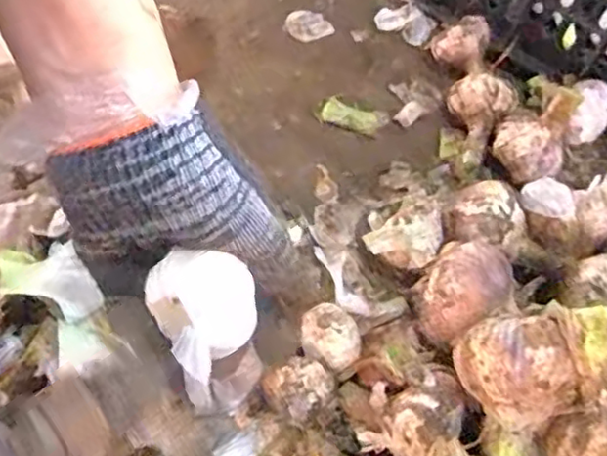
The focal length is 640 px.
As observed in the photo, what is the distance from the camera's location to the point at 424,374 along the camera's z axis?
365 millimetres

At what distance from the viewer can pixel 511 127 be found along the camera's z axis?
19.61 inches

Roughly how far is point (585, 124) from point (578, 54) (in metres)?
0.091

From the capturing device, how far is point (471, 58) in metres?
0.544

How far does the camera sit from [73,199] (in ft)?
0.813

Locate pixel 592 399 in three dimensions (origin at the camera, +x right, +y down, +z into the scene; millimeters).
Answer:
(143, 85, 317)

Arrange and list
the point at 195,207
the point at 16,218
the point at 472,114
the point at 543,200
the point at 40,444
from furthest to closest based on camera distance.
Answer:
1. the point at 472,114
2. the point at 543,200
3. the point at 16,218
4. the point at 195,207
5. the point at 40,444

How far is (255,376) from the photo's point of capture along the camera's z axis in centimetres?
40.0

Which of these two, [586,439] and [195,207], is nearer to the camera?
[195,207]

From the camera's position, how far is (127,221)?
25.4cm

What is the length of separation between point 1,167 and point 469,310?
332 mm

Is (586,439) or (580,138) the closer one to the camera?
(586,439)

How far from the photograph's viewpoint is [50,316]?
38.4 centimetres

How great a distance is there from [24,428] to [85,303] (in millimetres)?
197

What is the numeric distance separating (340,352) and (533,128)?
0.233m

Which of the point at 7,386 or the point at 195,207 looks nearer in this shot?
the point at 195,207

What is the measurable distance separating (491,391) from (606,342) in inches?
2.47

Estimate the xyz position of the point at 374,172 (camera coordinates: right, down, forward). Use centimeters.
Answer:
(5.7, -4.4, 51.0)

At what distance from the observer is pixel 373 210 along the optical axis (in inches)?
19.14

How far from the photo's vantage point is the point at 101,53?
0.765 feet

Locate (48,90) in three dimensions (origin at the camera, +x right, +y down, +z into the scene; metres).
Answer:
(-0.095, -0.051, 0.238)

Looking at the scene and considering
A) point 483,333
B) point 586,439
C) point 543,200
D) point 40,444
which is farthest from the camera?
point 543,200

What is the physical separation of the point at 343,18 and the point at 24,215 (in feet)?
1.082
